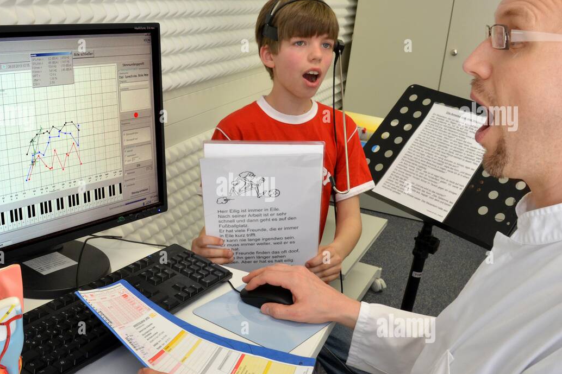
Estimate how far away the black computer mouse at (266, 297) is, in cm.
103.2
